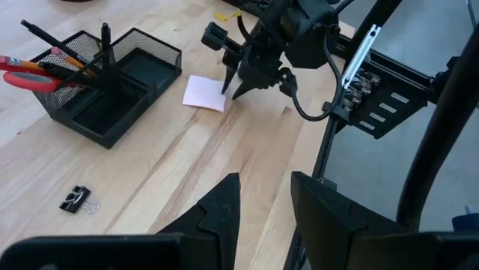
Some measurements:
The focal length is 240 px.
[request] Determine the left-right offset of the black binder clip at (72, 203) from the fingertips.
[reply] 22.6 centimetres left.
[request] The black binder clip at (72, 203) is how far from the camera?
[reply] Approx. 30.5 centimetres.
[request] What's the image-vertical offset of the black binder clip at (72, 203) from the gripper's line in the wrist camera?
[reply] 12.7 centimetres down.
